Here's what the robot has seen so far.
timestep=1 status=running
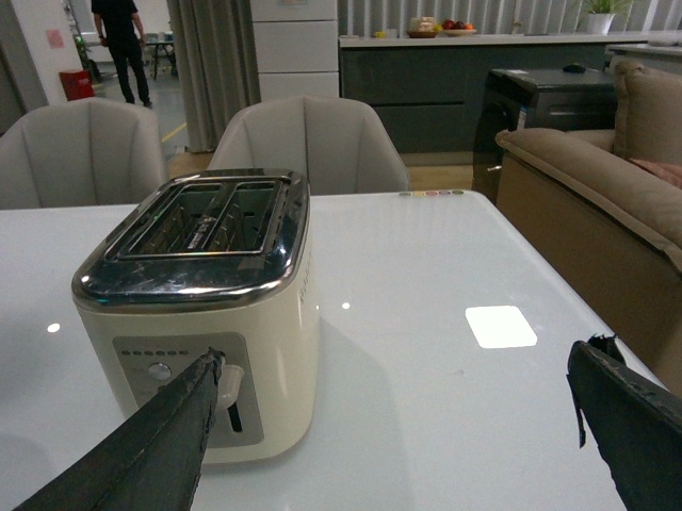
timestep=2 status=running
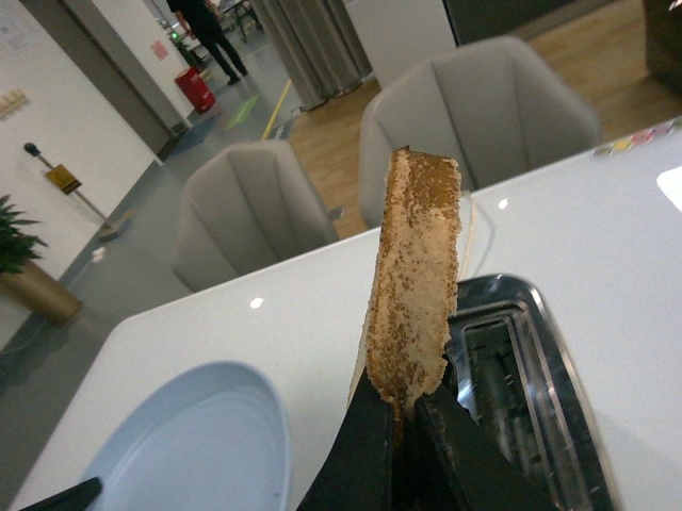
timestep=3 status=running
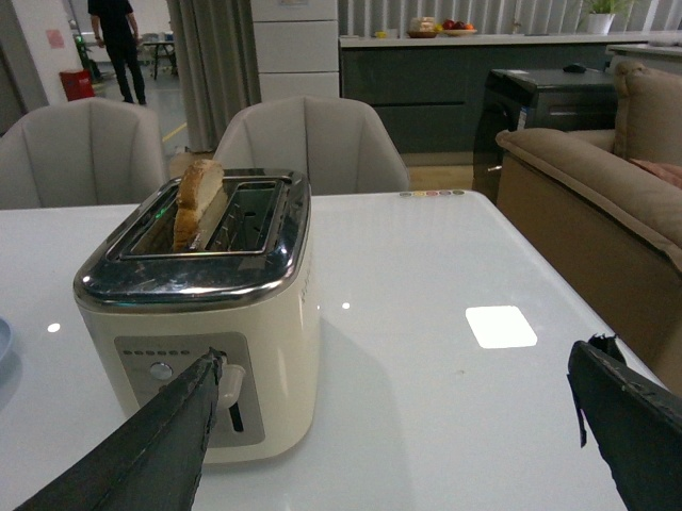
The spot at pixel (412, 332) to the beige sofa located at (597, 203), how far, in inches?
37.4
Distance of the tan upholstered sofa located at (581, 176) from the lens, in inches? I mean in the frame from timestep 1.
50.2
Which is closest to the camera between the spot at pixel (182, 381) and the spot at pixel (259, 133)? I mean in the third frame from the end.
spot at pixel (182, 381)
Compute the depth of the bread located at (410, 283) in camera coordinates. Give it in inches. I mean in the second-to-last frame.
3.5
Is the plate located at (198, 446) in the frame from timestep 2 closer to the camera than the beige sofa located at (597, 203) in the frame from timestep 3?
yes
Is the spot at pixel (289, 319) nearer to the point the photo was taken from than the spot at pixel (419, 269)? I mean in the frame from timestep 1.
yes
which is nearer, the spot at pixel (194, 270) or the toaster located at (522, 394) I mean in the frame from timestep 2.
toaster located at (522, 394)
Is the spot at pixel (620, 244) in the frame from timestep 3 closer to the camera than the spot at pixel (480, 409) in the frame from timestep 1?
no
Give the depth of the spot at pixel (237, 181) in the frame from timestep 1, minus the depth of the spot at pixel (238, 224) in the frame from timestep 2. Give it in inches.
-28.2
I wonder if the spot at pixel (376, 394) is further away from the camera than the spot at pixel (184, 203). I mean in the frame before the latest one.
no
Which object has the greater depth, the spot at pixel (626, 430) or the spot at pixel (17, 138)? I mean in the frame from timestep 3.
spot at pixel (17, 138)
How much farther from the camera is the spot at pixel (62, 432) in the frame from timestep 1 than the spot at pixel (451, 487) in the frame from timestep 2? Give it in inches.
13.3
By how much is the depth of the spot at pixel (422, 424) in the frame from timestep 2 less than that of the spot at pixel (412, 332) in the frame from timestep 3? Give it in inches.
17.3
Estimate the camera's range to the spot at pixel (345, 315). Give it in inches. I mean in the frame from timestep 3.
21.5
